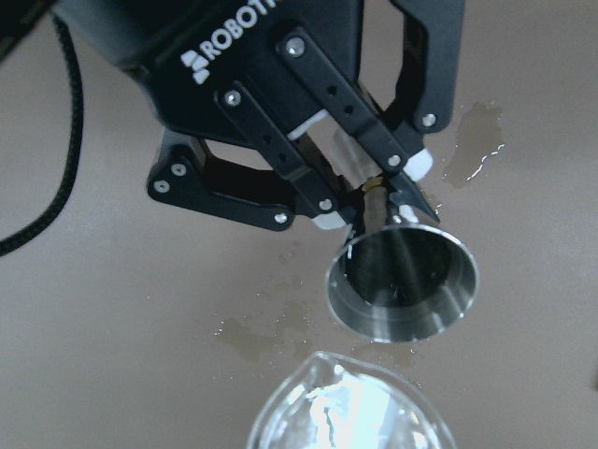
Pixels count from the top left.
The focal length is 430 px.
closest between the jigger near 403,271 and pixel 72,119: jigger near 403,271
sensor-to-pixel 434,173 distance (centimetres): 32.2
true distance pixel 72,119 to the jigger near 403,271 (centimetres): 31.0
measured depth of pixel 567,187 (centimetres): 31.0
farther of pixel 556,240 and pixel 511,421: pixel 511,421
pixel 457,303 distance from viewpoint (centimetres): 14.3
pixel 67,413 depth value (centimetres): 45.0
